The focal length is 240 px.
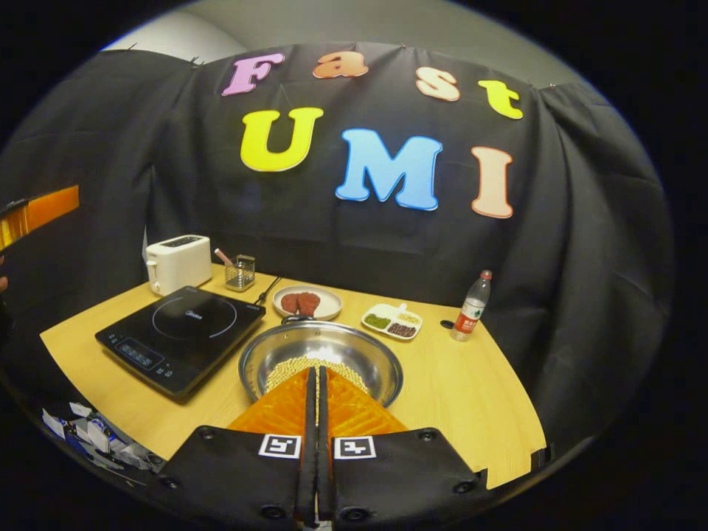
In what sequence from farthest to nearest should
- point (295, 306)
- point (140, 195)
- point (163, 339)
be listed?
point (140, 195)
point (295, 306)
point (163, 339)

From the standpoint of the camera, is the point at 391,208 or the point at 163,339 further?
the point at 391,208

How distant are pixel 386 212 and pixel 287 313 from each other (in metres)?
0.512

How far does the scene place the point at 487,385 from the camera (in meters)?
0.415

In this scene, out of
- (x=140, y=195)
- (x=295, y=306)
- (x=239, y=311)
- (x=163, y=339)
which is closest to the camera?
(x=163, y=339)

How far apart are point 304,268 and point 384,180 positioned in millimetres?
477

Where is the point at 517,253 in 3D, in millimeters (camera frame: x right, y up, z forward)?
(650, 58, 775)

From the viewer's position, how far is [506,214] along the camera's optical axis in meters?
0.758

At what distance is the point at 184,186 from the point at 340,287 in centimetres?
83.7

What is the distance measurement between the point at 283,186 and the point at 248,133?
1.036 ft

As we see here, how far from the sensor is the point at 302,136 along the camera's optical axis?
0.761 meters

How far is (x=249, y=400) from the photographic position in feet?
0.986

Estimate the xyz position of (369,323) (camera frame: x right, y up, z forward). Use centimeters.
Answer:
(4.6, -18.0, 63.5)

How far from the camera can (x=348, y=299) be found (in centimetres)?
80.0

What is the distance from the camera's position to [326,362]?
0.436 meters

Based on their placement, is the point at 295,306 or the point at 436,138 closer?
the point at 295,306

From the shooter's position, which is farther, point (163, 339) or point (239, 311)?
point (239, 311)

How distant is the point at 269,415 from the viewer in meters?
0.081

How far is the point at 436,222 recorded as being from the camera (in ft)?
2.638

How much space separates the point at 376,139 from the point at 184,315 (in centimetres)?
86.3

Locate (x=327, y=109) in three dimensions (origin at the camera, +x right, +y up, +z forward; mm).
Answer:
(-79, 694, 737)

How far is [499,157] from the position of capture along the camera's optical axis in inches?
28.02

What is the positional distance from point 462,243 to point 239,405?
0.854 metres
